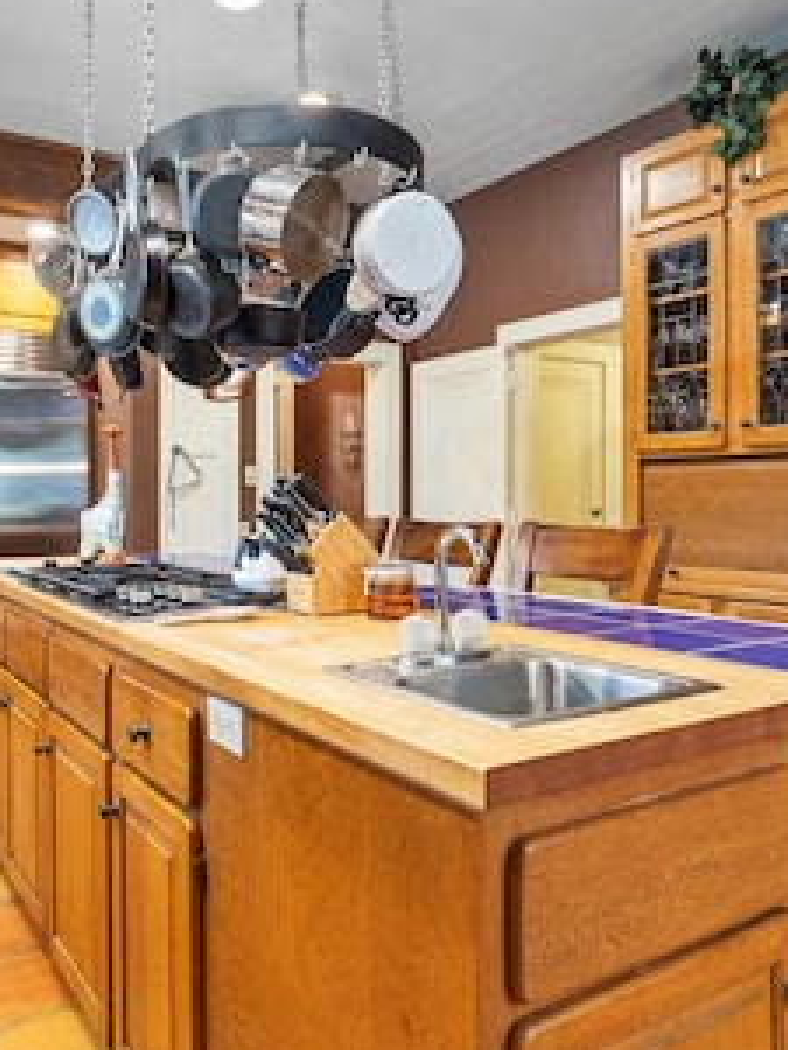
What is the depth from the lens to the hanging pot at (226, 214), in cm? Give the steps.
Edges: (231, 169), (216, 258)
True span across the line of sight ~ 18.4 cm
Span in the image = sqrt((231 - 216)**2 + (258 - 169)**2) = 90 px
Focal length ~ 860 px
Distance = focal length * true span / span in the image = 860 * 18.4 / 90 = 175.8 cm
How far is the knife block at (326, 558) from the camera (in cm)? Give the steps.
Edges: (337, 513), (337, 615)
True span across the line of sight ~ 20.4 cm
Span in the image = 615 - 513 = 102 px
Distance = focal length * true span / span in the image = 860 * 20.4 / 102 = 172.0 cm
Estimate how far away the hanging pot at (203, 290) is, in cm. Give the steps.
Edges: (196, 250), (196, 339)
True span across the line of sight ~ 18.6 cm
Span in the image = 339 - 250 = 89 px
Distance = focal length * true span / span in the image = 860 * 18.6 / 89 = 179.7 cm
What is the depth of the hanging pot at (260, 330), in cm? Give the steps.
Edges: (214, 341), (304, 340)
True span across the line of sight ~ 20.4 cm
Span in the image = sqrt((304 - 214)**2 + (341 - 340)**2) = 90 px
Distance = focal length * true span / span in the image = 860 * 20.4 / 90 = 194.9 cm
